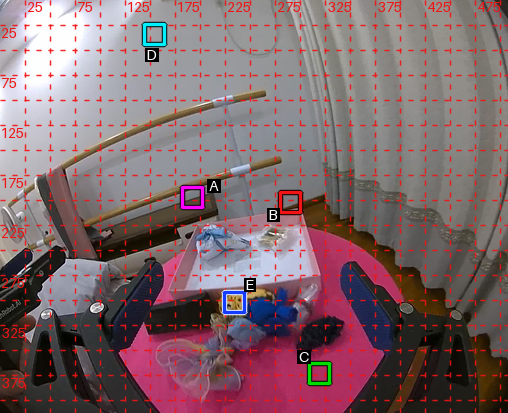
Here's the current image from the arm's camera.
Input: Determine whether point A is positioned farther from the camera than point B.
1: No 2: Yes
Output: 1
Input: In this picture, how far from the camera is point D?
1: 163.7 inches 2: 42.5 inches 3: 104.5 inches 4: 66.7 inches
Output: 2
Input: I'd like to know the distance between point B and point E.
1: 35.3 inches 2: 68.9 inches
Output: 2
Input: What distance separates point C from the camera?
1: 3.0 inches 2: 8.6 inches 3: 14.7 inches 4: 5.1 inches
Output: 2
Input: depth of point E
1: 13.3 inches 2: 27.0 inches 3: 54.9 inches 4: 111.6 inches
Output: 1
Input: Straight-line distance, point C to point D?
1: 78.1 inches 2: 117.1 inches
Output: 1
